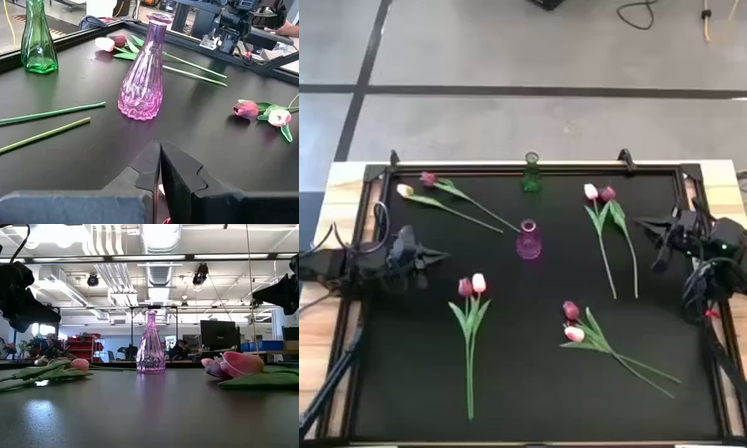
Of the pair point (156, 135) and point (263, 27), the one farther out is point (263, 27).
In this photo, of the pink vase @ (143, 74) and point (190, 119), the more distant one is point (190, 119).
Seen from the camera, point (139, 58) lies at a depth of 11 in.
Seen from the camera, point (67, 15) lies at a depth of 138 in.
